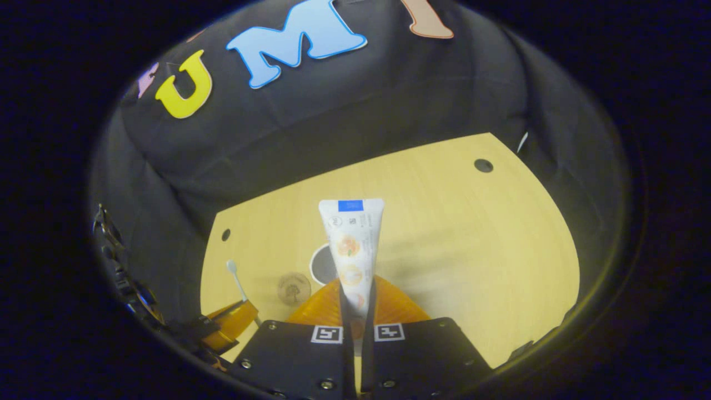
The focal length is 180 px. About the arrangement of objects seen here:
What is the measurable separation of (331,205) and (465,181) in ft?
1.30

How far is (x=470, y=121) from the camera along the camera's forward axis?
1.411ft

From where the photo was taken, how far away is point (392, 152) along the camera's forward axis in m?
0.54

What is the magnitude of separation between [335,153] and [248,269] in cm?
46.6

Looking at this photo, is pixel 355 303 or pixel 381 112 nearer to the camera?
pixel 355 303

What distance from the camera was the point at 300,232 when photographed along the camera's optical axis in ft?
1.39

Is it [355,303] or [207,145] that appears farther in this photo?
[207,145]

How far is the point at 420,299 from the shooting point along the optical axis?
0.27 metres

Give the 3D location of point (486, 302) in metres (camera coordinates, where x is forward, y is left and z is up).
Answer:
(0.215, -0.237, -0.167)

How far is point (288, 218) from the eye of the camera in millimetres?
463

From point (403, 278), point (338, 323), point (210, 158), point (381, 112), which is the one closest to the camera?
point (338, 323)

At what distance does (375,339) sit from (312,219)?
39.3 centimetres

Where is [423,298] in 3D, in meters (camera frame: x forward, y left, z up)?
(0.267, -0.126, -0.156)

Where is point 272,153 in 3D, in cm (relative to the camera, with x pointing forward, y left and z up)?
(54.2, 26.0, 24.4)

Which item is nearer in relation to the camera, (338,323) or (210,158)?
(338,323)

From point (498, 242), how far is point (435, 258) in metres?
0.14

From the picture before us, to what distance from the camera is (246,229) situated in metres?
0.49

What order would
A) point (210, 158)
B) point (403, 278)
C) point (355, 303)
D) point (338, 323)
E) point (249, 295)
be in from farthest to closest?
point (210, 158) → point (249, 295) → point (403, 278) → point (355, 303) → point (338, 323)

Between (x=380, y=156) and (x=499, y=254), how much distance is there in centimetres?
42.1

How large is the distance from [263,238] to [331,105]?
1.480 ft

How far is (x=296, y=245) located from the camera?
407mm

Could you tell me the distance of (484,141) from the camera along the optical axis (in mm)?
413

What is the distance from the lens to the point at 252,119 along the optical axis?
43.1cm
